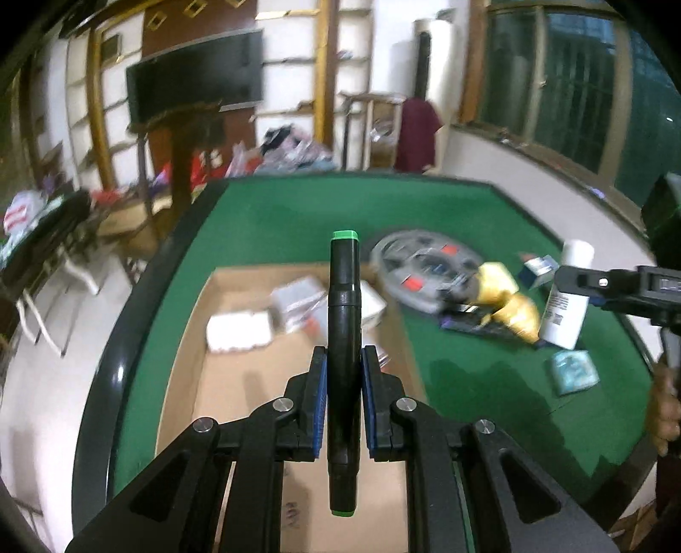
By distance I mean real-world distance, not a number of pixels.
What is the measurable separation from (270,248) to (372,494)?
1.151ft

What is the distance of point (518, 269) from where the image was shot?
0.389m

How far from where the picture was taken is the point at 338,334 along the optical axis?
0.360 feet

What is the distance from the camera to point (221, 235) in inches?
16.49

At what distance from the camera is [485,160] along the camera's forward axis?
1479 mm

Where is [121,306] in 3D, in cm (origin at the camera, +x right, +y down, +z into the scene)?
(-135.6, 10.9, 119.2)

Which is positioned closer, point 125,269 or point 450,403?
point 450,403

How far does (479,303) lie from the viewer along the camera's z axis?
297 mm

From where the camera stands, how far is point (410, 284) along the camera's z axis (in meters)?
0.343

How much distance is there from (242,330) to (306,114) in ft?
6.961

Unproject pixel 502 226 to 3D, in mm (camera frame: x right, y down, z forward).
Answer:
(371, -144, 512)

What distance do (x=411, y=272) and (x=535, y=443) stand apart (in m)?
0.278

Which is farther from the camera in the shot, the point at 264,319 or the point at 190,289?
the point at 190,289

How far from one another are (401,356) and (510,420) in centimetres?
13.9

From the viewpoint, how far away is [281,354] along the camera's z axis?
253 mm

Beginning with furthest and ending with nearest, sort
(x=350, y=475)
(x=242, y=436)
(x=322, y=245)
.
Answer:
1. (x=322, y=245)
2. (x=350, y=475)
3. (x=242, y=436)

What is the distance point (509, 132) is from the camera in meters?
1.247

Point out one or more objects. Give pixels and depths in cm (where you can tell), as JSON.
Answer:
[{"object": "flat cardboard box", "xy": [238, 382], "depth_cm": 22.5}, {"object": "green table", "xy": [281, 221], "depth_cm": 45.5}, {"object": "teal packet", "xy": [575, 371]}, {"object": "dark strip", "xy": [476, 324], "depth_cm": 27.8}, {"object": "grey wheel-patterned disc", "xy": [421, 263], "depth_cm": 38.0}]
